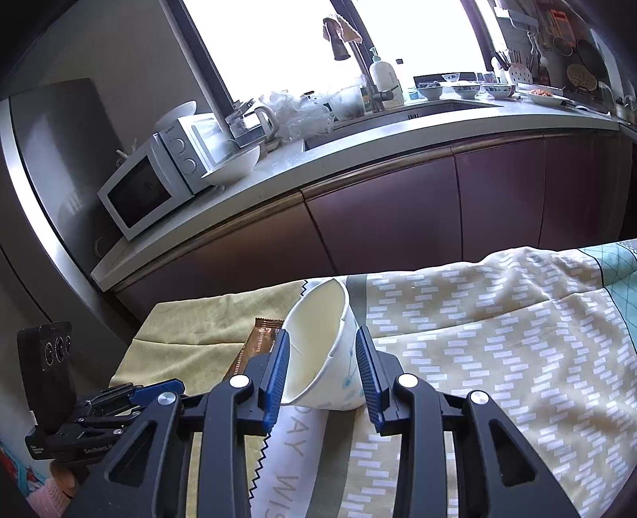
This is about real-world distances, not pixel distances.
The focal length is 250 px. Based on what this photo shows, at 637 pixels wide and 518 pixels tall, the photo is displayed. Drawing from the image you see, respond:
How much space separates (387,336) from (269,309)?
0.139m

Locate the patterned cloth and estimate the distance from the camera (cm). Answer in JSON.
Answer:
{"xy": [497, 359], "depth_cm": 14.3}

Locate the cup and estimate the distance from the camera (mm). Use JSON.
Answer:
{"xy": [319, 350], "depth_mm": 159}

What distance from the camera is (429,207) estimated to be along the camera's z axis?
488mm

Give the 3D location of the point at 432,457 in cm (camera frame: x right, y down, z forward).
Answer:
(2.8, 4.5, 4.4)

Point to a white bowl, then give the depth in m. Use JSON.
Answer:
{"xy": [233, 167], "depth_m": 0.548}

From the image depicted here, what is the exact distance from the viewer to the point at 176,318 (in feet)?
1.142

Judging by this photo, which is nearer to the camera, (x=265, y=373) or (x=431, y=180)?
(x=265, y=373)

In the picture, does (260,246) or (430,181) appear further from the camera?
(260,246)

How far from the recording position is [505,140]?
0.381m

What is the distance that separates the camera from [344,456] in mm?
140

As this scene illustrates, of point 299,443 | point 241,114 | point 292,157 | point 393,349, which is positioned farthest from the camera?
point 241,114

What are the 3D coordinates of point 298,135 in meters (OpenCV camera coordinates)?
(-0.076, -0.491, 0.753)

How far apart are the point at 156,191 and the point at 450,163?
812 mm

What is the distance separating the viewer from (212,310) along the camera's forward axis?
328 mm

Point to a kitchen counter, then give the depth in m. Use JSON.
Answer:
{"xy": [358, 148], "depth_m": 0.412}

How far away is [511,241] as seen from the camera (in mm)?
543

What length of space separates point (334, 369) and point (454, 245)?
555mm

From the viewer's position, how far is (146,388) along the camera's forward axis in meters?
0.175

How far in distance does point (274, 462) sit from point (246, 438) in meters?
0.036

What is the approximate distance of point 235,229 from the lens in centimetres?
50.4

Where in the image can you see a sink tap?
(358, 59)

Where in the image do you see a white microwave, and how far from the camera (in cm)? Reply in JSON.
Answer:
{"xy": [159, 179], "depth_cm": 55.8}
